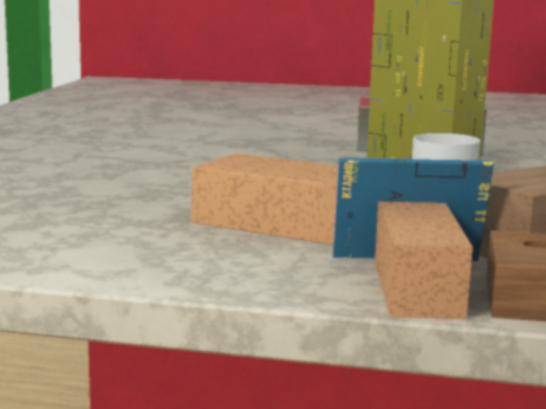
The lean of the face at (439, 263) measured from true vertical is 0°.
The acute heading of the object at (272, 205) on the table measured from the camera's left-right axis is 28°.
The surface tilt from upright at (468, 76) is 0°.
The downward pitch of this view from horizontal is 13°.
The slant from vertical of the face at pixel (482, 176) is 18°.
